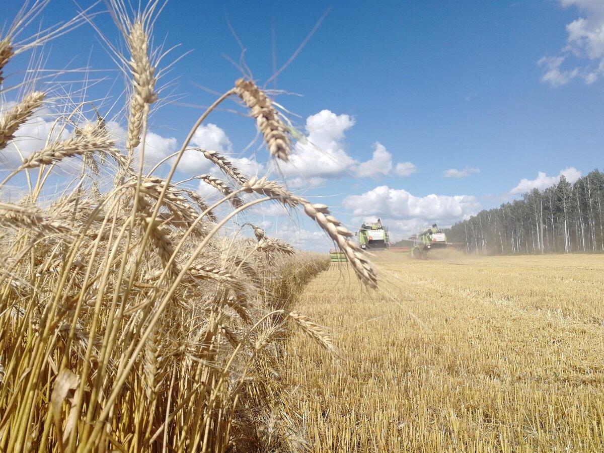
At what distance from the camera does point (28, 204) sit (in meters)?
1.30

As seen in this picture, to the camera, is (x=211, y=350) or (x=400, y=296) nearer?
(x=400, y=296)

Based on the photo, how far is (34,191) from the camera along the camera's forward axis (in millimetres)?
2139

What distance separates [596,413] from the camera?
3539 millimetres

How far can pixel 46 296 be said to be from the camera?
1.81 m

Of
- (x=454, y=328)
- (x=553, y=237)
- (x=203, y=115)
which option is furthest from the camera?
(x=553, y=237)

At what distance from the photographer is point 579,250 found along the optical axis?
6203 cm

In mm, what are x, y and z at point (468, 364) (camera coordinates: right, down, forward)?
(2165, 1786, 5113)

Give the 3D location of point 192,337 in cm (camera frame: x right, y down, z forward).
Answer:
(-62, 63, 221)

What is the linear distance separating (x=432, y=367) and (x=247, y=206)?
4.70m

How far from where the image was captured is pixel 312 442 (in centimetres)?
319

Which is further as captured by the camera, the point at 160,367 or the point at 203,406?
the point at 203,406

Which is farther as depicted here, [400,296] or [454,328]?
[454,328]

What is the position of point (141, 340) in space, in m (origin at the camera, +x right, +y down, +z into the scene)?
(-0.44, 0.31, 1.07)

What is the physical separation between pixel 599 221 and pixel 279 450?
227 ft

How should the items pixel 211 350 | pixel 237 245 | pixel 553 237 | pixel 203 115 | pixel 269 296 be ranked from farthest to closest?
pixel 553 237 > pixel 269 296 > pixel 237 245 > pixel 211 350 > pixel 203 115

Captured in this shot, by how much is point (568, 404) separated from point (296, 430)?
2546 mm

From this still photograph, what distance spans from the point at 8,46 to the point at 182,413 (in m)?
1.74

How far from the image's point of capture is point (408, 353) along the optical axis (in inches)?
218

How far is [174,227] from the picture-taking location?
5.75 ft

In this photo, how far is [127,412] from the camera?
173 centimetres

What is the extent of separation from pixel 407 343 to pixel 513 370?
1563 millimetres

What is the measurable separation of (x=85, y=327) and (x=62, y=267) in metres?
0.45
